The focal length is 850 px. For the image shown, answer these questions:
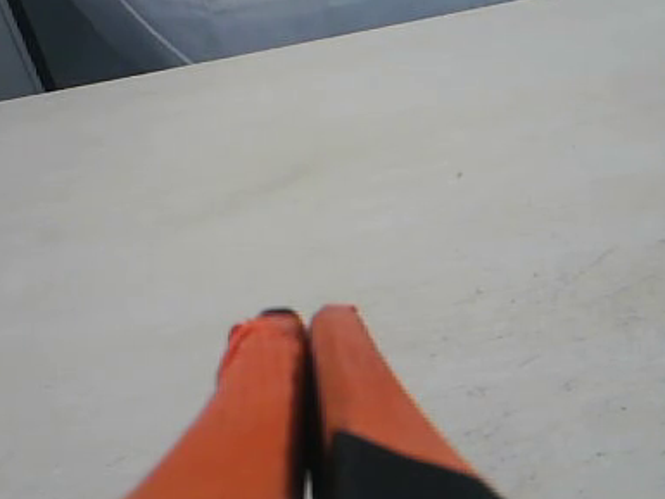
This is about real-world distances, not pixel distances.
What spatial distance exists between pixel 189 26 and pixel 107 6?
7.9 centimetres

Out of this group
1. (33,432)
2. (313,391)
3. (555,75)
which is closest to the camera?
(313,391)

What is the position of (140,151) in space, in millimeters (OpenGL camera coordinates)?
(-136, 69, -595)

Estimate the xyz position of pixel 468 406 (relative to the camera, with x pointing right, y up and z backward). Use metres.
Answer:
(0.056, -0.064, -0.367)

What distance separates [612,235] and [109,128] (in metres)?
0.37

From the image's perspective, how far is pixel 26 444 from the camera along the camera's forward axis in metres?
0.39

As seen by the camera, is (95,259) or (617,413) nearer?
(617,413)

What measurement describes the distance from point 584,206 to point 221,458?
0.41 metres

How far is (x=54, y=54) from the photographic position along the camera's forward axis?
2.727 feet

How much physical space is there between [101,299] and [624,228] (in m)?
0.28

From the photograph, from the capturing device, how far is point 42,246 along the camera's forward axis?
0.52 metres

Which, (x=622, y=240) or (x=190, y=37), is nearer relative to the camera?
(x=622, y=240)

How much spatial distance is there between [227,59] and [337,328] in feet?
2.14

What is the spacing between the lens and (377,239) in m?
0.47

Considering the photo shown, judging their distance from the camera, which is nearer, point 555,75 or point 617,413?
point 617,413

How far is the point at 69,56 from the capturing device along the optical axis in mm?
832

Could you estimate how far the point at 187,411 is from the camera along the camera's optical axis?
38.8 centimetres

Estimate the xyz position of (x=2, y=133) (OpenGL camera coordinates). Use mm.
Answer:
(-261, 91, -658)

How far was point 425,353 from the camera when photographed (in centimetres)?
39.3

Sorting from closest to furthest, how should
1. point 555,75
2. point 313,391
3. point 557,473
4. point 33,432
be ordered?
point 313,391, point 557,473, point 33,432, point 555,75

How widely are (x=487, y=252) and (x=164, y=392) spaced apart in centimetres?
17.4

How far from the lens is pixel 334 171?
0.53m

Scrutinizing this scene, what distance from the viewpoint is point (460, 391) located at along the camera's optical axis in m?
0.37
